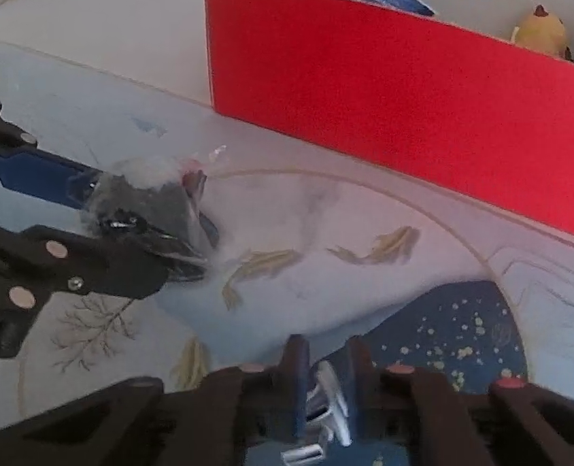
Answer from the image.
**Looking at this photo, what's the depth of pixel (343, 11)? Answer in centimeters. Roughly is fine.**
25 centimetres

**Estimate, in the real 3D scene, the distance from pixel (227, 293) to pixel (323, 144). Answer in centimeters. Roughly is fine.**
13 centimetres

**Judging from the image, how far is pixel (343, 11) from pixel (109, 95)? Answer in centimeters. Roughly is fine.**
22 centimetres

